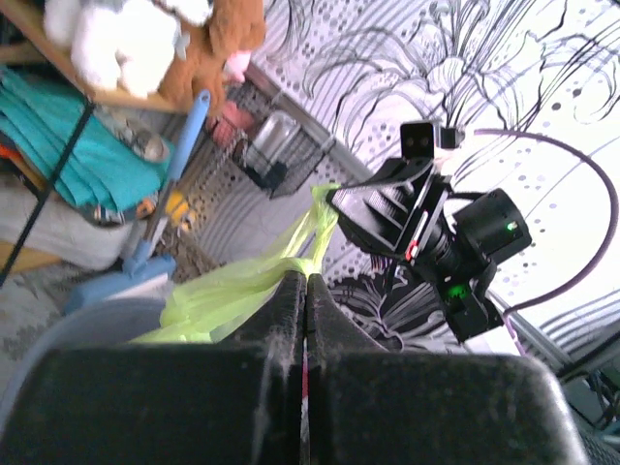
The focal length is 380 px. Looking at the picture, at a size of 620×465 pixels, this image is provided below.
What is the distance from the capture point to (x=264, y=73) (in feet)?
2.86

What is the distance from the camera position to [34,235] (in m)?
0.62

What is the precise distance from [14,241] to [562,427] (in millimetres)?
773

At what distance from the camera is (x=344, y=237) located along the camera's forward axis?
893 millimetres

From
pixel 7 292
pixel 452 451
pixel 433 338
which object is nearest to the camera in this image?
pixel 452 451

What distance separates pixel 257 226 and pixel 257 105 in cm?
29.6

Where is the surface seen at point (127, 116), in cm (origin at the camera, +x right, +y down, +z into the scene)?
(-31.0, -20.8, 63.4)

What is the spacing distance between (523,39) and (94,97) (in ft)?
2.39

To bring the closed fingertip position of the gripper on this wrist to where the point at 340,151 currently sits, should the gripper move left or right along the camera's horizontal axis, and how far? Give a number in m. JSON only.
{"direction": "right", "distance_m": 0.070}

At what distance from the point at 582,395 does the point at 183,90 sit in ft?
3.05

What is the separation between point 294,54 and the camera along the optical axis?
0.85 metres

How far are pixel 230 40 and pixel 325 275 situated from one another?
55.6cm

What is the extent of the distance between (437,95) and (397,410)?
82.9cm

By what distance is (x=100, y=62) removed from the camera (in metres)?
0.46

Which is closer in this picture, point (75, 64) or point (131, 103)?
point (75, 64)

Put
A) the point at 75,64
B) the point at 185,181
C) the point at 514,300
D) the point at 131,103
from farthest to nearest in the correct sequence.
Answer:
the point at 185,181 → the point at 514,300 → the point at 131,103 → the point at 75,64

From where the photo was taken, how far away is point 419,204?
32.1 centimetres

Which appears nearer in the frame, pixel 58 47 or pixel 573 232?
pixel 58 47

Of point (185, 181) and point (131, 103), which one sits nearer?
point (131, 103)

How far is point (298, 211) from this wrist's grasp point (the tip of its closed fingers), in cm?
77.6

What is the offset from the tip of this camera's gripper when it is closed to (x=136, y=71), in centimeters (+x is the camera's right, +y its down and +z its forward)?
(-23.5, -24.4, 35.8)

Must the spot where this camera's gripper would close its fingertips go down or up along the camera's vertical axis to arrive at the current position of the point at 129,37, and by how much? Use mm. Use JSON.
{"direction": "up", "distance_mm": 272}

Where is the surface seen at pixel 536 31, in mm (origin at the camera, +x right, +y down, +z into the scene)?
(416, -381, 681)

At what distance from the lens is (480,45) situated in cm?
71.5

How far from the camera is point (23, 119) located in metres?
0.51

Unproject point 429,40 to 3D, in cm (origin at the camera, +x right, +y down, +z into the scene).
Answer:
(24.0, -39.7, 74.4)

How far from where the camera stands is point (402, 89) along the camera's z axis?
2.561 ft
